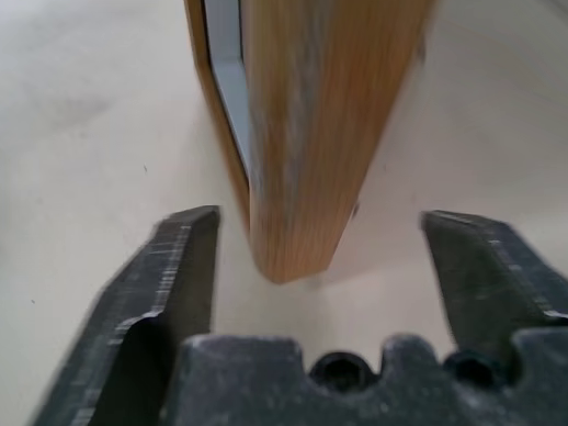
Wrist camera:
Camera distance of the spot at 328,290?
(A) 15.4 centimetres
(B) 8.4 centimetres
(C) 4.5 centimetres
(A) 15.4 centimetres
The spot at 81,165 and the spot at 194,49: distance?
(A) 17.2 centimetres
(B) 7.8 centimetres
(B) 7.8 centimetres
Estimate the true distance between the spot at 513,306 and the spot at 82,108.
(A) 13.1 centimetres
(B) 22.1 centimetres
(B) 22.1 centimetres
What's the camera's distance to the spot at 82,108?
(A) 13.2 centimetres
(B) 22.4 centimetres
(B) 22.4 centimetres
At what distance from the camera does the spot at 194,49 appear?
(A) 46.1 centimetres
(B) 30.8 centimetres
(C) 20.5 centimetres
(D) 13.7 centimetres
(C) 20.5 centimetres
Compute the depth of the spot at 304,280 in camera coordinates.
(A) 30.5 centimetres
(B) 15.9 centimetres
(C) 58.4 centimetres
(B) 15.9 centimetres
